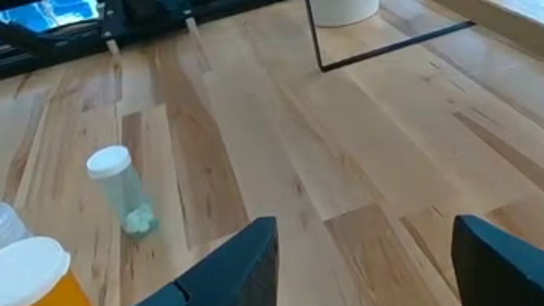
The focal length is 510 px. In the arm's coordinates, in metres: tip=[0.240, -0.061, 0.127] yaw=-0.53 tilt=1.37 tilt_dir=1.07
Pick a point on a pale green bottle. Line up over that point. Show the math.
Pale green bottle: at (122, 188)
Spot straight below the gripper: below the image
Gap right in the image ≈ -0.156 m
Gap up in the image ≈ 0.177 m
Image right, in the arm's axes = (cos(yaw), sin(yaw)) = (cos(-0.53), sin(-0.53)) = (0.863, -0.506)
Image up, in the arm's axes = (-sin(yaw), cos(yaw)) = (0.506, 0.863)
Move = gap right × image right + gap up × image up = -0.156 × (0.863, -0.506) + 0.177 × (0.506, 0.863) = (-0.045, 0.232) m
Goal = tip + move = (0.240, -0.061) + (-0.045, 0.232) = (0.195, 0.171) m
Distance to move = √((-0.045)² + 0.232²) = 0.236 m
Lined up to begin with (within 0.02 m)? 0.236 ≥ 0.02, so no
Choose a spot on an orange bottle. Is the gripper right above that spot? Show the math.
Orange bottle: at (20, 286)
Spot straight below the gripper: below the image
Gap right in the image ≈ -0.163 m
Gap up in the image ≈ 0.079 m
Image right, in the arm's axes = (cos(yaw), sin(yaw)) = (cos(-0.53), sin(-0.53)) = (0.863, -0.506)
Image up, in the arm's axes = (-sin(yaw), cos(yaw)) = (0.506, 0.863)
Move = gap right × image right + gap up × image up = -0.163 × (0.863, -0.506) + 0.079 × (0.506, 0.863) = (-0.101, 0.151) m
Goal = tip + move = (0.240, -0.061) + (-0.101, 0.151) = (0.139, 0.090) m
Distance to move = √((-0.101)² + 0.151²) = 0.182 m
Lined up (within 0.02 m)? 0.182 ≥ 0.02, so no
